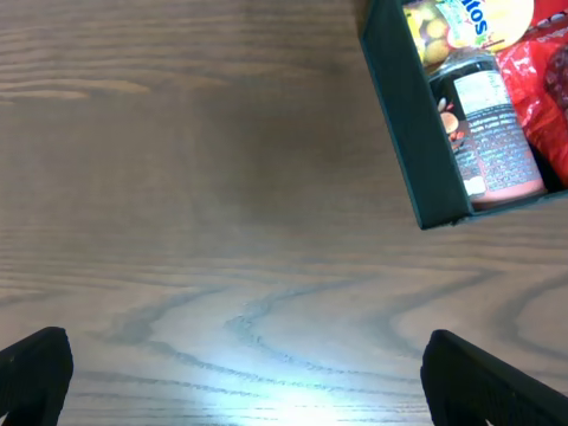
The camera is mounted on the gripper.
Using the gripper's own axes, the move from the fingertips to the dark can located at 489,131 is 16.1cm right, 1.0cm up and 17.6cm forward.
